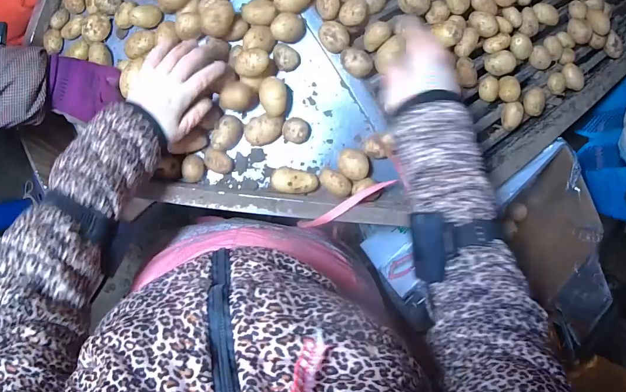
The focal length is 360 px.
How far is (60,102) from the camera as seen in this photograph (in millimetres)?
373

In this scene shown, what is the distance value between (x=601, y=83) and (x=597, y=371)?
54.02 inches

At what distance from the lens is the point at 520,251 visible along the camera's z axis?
2.352ft

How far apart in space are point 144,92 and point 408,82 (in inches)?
12.01

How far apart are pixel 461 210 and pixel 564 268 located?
17.40 inches

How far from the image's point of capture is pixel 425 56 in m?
0.359

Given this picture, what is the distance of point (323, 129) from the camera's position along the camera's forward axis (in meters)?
0.522

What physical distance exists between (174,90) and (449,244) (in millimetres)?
342

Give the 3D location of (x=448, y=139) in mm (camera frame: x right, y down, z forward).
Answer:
(135, -56, 342)

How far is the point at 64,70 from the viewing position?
1.191 feet

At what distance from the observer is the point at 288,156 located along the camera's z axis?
52.0 centimetres

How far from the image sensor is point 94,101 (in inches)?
16.04

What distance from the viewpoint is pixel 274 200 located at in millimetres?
479

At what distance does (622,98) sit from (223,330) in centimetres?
83.9

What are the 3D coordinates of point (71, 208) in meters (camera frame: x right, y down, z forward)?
(-0.234, 0.017, 0.291)

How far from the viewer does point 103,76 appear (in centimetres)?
41.0

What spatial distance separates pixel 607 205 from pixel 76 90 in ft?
3.483

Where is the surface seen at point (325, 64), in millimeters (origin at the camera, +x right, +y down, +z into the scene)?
(15, -191, 505)
